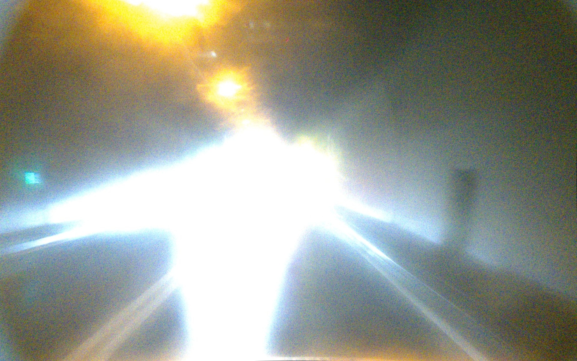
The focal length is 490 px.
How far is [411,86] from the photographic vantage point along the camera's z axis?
40.5 feet

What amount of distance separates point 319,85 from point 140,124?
5236 cm

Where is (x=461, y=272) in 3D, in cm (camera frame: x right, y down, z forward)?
(345, 185, 996)

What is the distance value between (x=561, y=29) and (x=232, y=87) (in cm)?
1435

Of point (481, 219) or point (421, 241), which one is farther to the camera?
point (421, 241)

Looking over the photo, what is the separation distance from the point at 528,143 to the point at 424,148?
4.91 meters

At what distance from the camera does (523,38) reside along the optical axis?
6.82m

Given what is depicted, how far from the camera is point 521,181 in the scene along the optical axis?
7.31 meters

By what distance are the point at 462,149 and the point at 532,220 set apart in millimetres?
3075

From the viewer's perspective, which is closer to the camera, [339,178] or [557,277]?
[557,277]

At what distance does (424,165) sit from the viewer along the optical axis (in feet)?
39.9

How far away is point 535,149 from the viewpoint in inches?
271

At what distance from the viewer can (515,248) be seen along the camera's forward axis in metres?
7.14

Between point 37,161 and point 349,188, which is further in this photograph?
point 349,188

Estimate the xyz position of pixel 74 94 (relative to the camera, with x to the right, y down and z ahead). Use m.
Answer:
(-6.95, -2.50, 15.38)

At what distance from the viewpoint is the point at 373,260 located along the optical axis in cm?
930

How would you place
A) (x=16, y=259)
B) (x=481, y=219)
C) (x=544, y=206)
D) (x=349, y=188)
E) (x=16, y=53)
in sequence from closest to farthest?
(x=544, y=206) → (x=481, y=219) → (x=16, y=259) → (x=16, y=53) → (x=349, y=188)

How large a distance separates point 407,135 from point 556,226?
7.63 meters

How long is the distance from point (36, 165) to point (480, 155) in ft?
38.1

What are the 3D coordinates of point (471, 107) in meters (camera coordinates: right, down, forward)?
(3.31, -1.25, 9.03)

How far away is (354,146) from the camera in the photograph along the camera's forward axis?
73782 mm

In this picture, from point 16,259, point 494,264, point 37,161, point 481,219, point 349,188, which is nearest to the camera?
point 494,264

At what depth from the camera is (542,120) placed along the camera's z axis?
6.61 m
